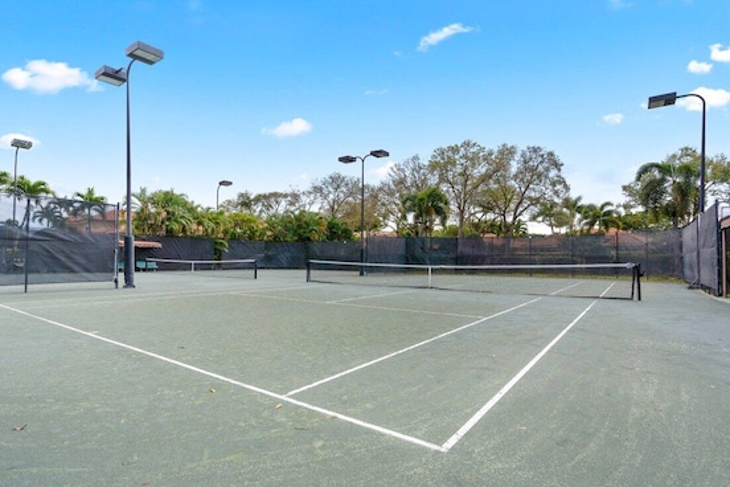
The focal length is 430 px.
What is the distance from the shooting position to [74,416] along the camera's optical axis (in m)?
3.32

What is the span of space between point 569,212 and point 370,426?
5540cm

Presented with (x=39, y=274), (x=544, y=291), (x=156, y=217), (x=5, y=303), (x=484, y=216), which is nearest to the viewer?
(x=5, y=303)

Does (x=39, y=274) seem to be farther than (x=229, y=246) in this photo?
No

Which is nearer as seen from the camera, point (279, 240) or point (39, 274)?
point (39, 274)

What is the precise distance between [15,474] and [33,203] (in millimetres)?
13880

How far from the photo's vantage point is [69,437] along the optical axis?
116 inches

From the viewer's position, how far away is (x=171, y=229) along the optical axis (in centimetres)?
3213

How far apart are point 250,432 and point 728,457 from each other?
321 cm

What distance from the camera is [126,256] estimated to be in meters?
14.9

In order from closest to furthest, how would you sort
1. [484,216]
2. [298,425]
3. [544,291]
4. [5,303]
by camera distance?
1. [298,425]
2. [5,303]
3. [544,291]
4. [484,216]

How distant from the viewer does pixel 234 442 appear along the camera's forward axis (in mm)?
2919

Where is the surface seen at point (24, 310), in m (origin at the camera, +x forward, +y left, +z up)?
(9.26, 7.66, -1.50)

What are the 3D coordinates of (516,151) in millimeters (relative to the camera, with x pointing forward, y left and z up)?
(39060, -13398, 8139)

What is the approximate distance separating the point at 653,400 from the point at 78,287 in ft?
55.5

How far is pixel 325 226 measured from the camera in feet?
133

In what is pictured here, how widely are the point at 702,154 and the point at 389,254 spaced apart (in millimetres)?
17512

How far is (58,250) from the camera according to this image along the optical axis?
45.2 feet

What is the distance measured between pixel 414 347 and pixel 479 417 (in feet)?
8.62

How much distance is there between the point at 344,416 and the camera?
3.46 meters

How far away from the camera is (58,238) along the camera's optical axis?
44.9 feet

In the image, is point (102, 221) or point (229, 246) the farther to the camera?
point (229, 246)

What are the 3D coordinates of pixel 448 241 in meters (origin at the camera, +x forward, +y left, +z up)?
(29.12, -5.59, 0.11)
